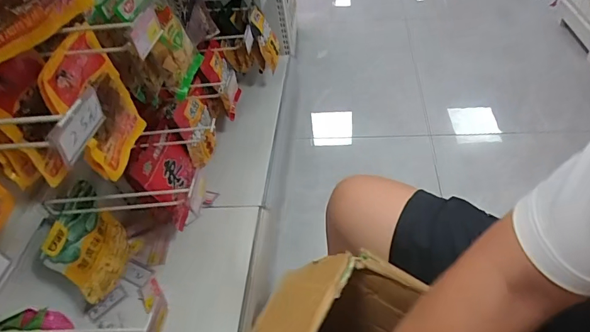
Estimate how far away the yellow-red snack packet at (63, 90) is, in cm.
65.0
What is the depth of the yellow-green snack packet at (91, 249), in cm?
81.8
